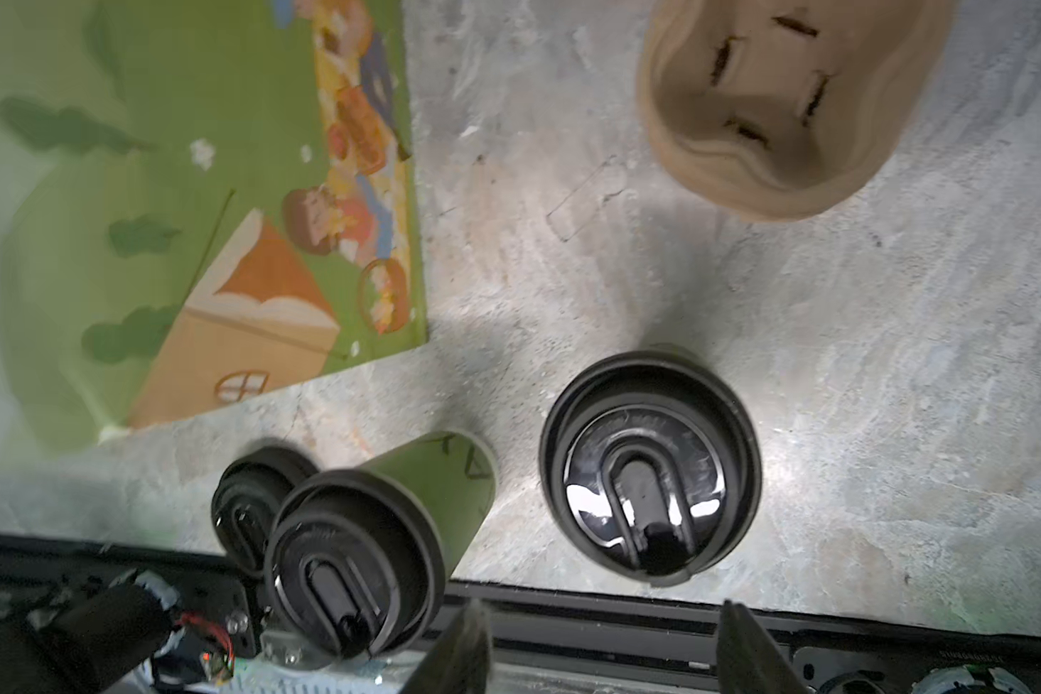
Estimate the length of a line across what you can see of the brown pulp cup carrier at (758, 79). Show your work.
Actual size: about 10.9 cm
Endpoints: (637, 79), (926, 79)
Apparent size = 926 - 637 = 289 px
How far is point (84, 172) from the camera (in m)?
0.147
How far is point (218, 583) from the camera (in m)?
0.378
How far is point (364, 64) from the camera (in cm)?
26.0
